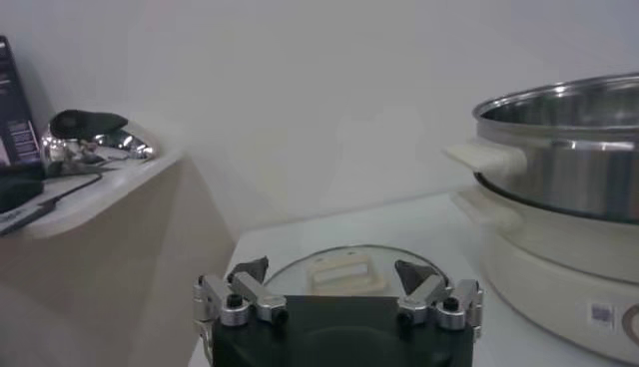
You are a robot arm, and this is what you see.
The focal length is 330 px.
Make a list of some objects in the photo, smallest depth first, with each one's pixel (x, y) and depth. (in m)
shiny silver metal object: [578, 141], 0.247 m
white electric cooker: [575, 277], 0.291 m
white shelf: [73, 211], 0.370 m
glass pot lid: [360, 269], 0.430 m
white electric cooker: [433, 228], 0.570 m
shiny silver metal object: [131, 142], 0.593 m

